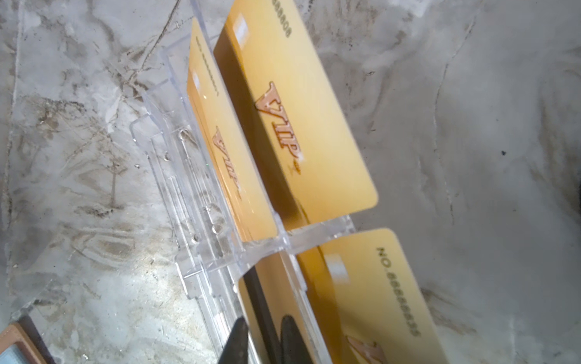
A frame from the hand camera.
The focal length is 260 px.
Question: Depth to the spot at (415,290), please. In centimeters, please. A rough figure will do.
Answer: Maybe 7 cm.

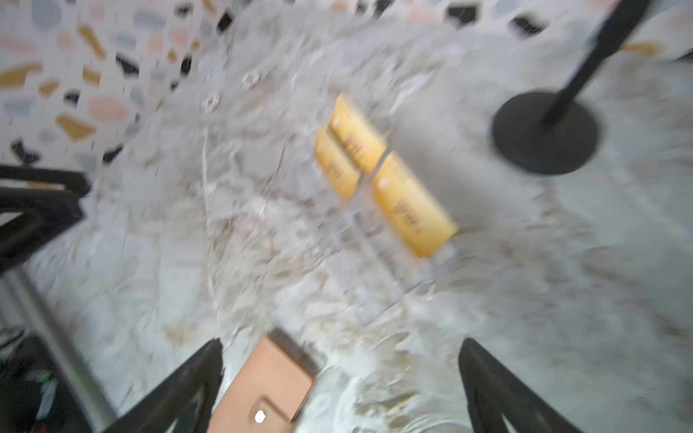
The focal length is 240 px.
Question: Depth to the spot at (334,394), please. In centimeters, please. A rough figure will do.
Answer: Maybe 25 cm.

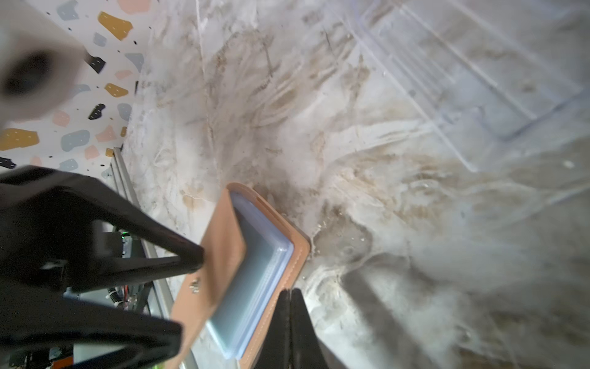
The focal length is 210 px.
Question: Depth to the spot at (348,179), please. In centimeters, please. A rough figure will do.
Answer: Maybe 12 cm.

